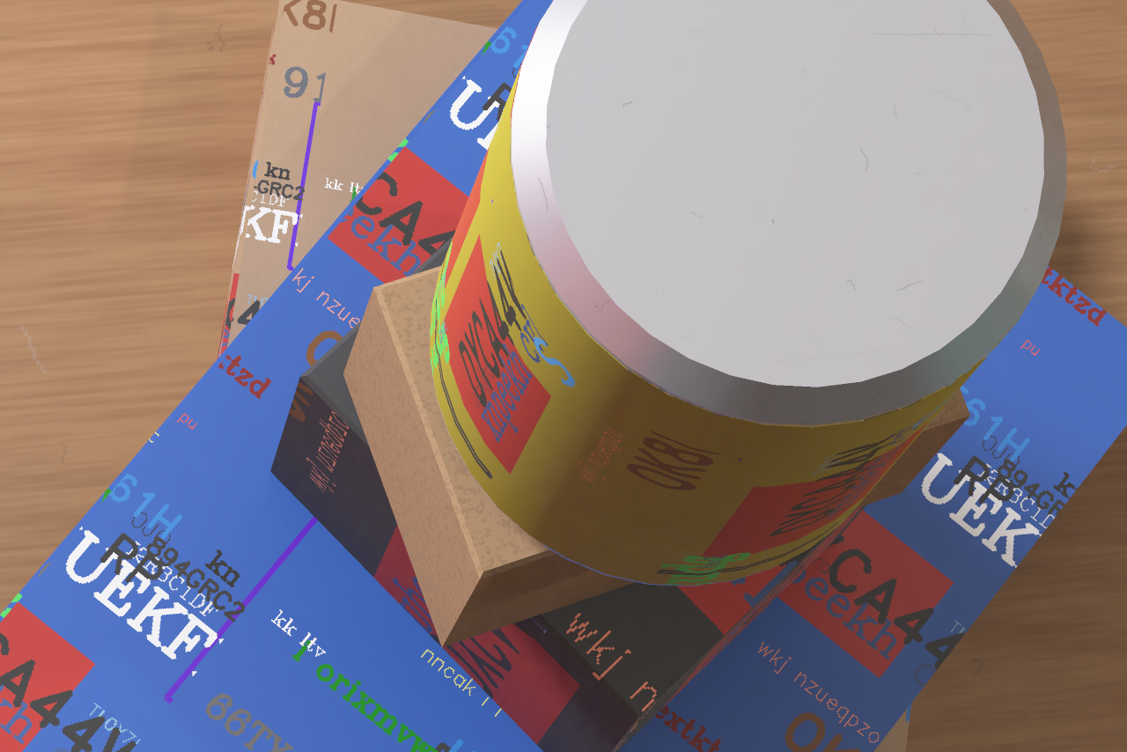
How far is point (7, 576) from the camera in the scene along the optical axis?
0.872 metres

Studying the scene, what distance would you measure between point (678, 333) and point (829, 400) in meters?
0.021

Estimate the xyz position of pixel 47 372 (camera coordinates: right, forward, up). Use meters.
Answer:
(-0.097, 0.883, 0.001)

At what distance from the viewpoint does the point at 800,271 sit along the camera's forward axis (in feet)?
1.999

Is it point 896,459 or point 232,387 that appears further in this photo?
point 232,387

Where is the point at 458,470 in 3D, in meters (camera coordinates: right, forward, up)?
(-0.016, 0.710, -0.014)

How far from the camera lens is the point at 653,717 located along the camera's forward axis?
2.731 feet

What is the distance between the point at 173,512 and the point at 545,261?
234 mm

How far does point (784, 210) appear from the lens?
61.1cm

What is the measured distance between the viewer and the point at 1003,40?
621mm

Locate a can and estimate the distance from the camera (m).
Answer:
(738, 266), 0.608 m

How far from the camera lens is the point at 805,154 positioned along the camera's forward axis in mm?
613

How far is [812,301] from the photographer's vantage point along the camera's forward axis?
0.608 meters

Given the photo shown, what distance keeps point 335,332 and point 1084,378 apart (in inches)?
5.39

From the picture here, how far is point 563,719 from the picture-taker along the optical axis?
2.623 feet

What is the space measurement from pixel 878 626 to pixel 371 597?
9.1cm

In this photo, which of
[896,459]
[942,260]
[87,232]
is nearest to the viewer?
[942,260]

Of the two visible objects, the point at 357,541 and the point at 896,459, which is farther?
the point at 357,541
